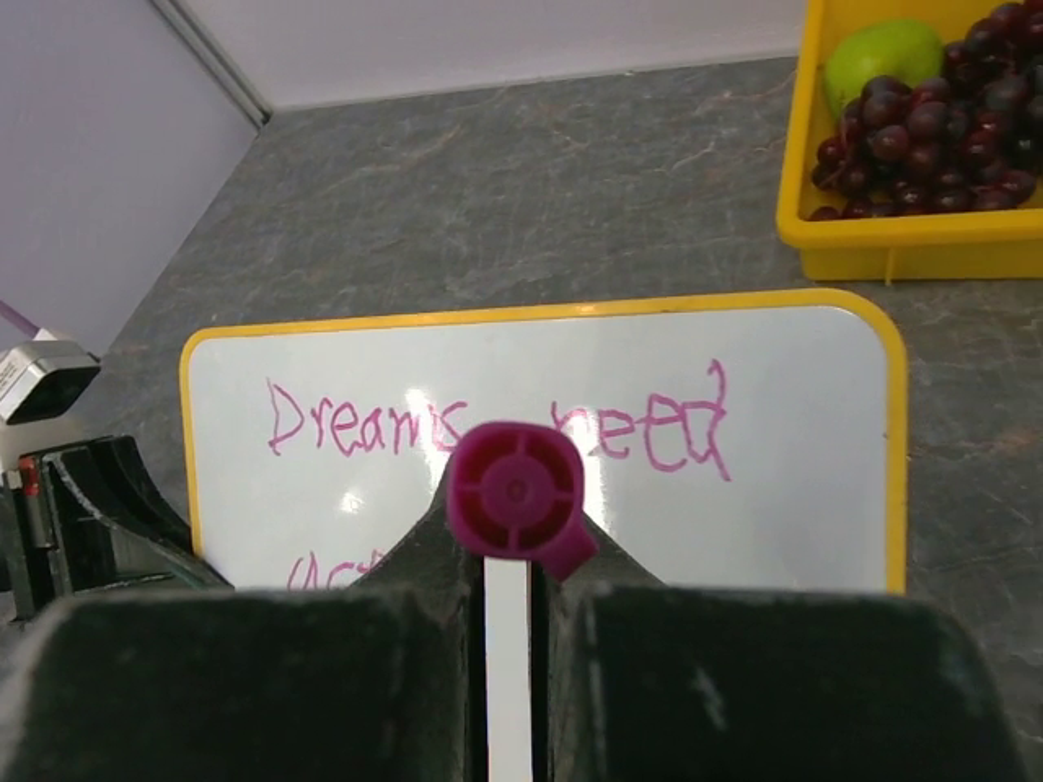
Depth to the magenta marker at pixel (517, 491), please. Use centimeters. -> 7.2 cm.
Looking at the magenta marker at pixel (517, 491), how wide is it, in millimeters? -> 15 mm.
